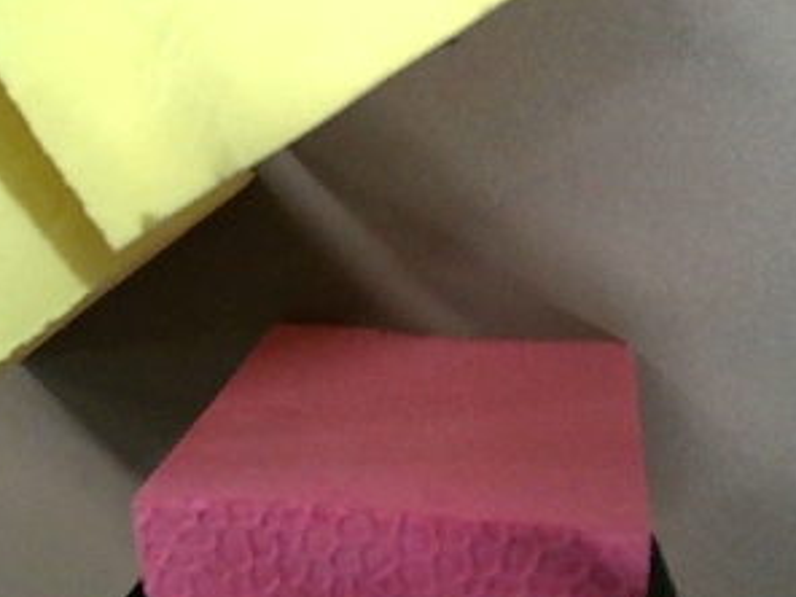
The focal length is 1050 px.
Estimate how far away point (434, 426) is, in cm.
13.9
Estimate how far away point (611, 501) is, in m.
0.121
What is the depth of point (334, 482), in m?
0.123
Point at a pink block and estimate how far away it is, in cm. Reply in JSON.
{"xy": [393, 536], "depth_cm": 11.7}
